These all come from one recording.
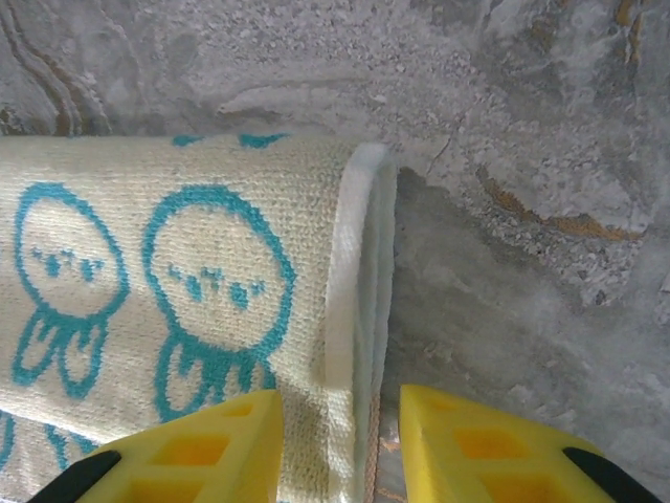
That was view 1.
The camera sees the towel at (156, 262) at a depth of 11.4 cm.
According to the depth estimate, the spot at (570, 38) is 9.6 cm from the camera.
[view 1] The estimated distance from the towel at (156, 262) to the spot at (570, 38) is 12.0 cm.
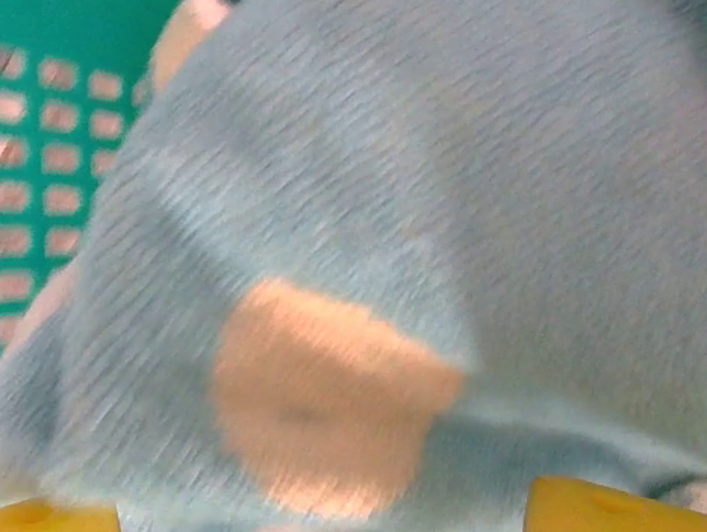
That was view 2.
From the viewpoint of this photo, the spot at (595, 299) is 9.8 cm away.
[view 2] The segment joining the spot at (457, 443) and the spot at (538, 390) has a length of 1.6 cm.
